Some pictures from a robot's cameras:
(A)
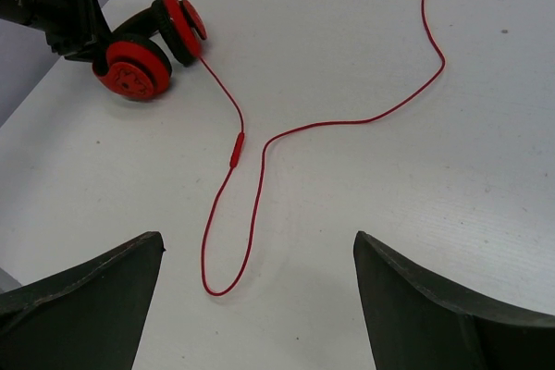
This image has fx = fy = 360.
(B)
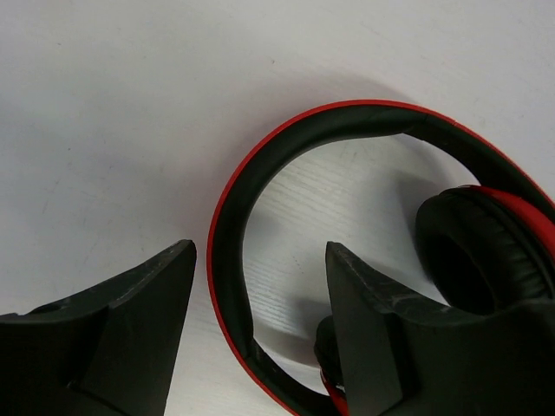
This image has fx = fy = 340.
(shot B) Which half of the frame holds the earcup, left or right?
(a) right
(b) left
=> a
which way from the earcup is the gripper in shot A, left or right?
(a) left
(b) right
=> b
